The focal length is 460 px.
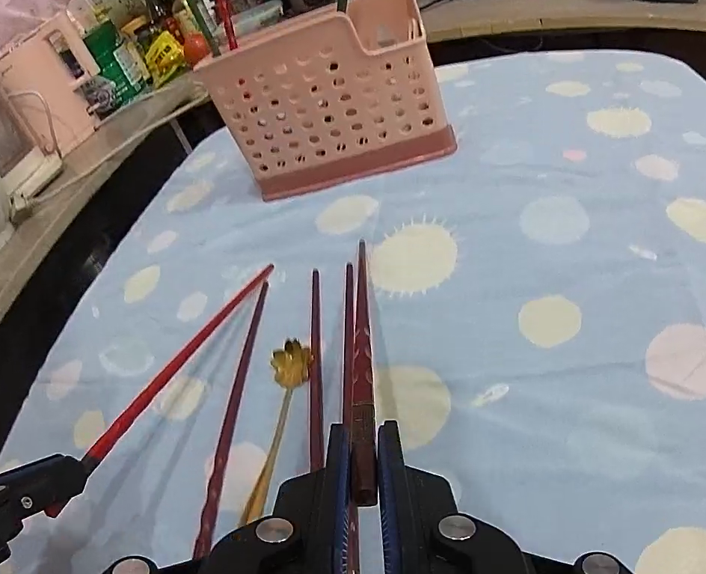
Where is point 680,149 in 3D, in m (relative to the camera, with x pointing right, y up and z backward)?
(0.258, 0.116, -0.289)

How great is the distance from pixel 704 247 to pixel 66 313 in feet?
2.616

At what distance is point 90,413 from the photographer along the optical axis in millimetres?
303

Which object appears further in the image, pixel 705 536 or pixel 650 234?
pixel 650 234

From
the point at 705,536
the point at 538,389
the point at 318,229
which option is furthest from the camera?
the point at 318,229

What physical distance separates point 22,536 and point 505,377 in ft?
1.142

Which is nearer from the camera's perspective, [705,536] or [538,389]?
[705,536]

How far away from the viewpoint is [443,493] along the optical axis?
8.8cm

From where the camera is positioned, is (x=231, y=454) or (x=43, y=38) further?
(x=43, y=38)

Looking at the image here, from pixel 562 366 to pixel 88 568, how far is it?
295mm

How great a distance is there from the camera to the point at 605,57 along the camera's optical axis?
17.68 inches

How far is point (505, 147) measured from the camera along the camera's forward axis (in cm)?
35.5

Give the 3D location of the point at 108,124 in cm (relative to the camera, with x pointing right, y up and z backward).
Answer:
(-44.2, 30.2, -72.2)

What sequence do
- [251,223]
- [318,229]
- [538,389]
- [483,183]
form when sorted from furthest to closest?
1. [251,223]
2. [318,229]
3. [483,183]
4. [538,389]

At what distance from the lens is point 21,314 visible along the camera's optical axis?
605mm

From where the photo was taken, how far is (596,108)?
0.364m

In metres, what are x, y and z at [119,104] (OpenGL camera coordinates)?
(-0.477, 0.382, -0.813)

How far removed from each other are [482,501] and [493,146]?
287 millimetres

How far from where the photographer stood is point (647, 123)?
1.071 ft

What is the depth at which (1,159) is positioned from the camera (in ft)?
2.239

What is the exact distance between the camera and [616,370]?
0.640 ft

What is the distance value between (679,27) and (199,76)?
24.75 inches

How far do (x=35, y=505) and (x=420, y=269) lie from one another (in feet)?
0.816
